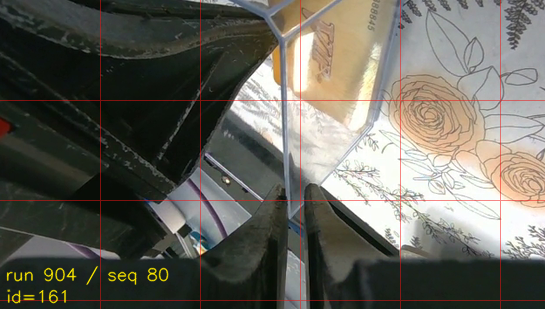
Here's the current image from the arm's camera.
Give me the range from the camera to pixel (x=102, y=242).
11.4 centimetres, roughly.
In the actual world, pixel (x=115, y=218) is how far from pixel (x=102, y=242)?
Estimated: 0.8 centimetres.
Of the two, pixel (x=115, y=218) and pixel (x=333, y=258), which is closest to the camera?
Closer: pixel (x=333, y=258)
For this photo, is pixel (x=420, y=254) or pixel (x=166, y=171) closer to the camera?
That's pixel (x=166, y=171).
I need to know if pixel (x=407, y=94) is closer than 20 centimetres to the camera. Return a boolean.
true
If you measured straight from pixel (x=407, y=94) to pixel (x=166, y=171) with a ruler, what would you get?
It's about 9.8 centimetres.
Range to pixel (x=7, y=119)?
Maybe 6.8 centimetres.
